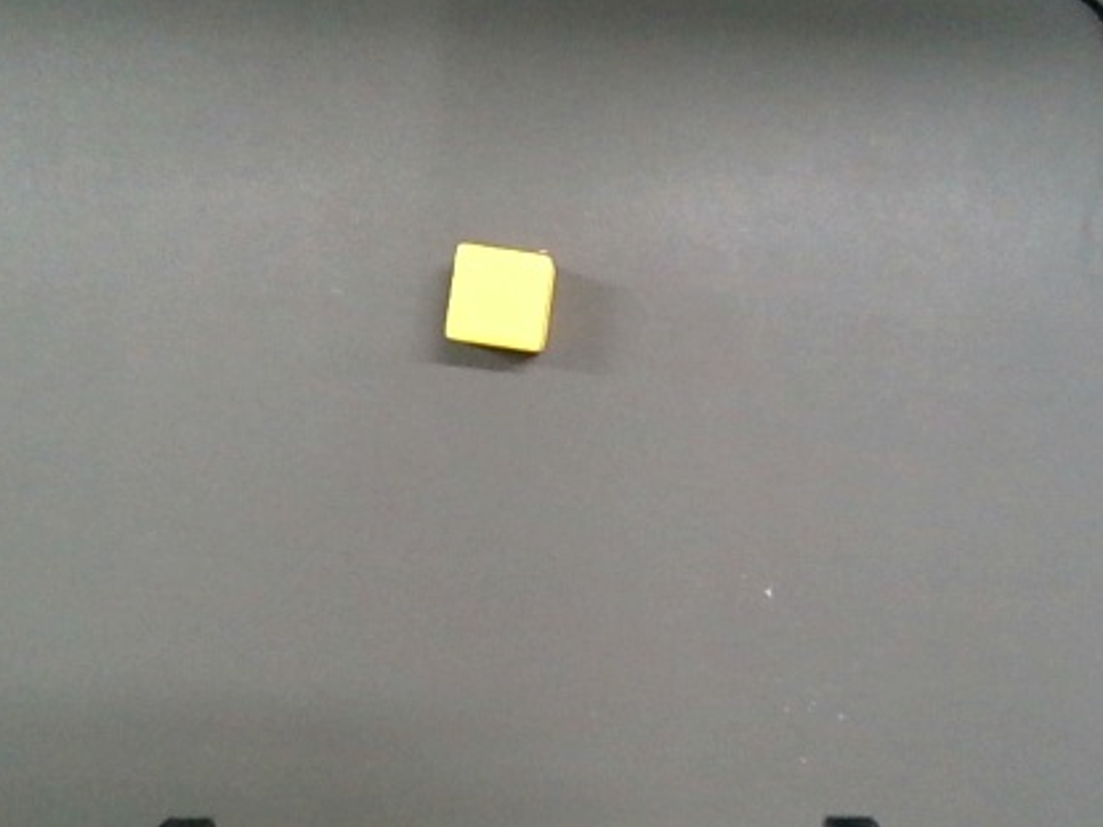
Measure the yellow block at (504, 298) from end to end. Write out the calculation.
Real size: about 5.4 cm
Edge pixels: (450, 291), (552, 305)
Apparent size = sqrt((552 - 450)^2 + (305 - 291)^2) = 103 px
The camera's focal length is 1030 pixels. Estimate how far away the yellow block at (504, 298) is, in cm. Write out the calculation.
Distance = focal length * real size / apparent size = 1030 * 5.4 / 103 = 54.0 cm
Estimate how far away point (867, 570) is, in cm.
59.7
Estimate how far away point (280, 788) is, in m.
0.617
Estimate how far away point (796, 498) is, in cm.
59.4
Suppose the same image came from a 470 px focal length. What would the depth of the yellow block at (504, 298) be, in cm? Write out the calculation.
Distance = focal length * real size / apparent size = 470 * 5.4 / 103 = 24.6 cm
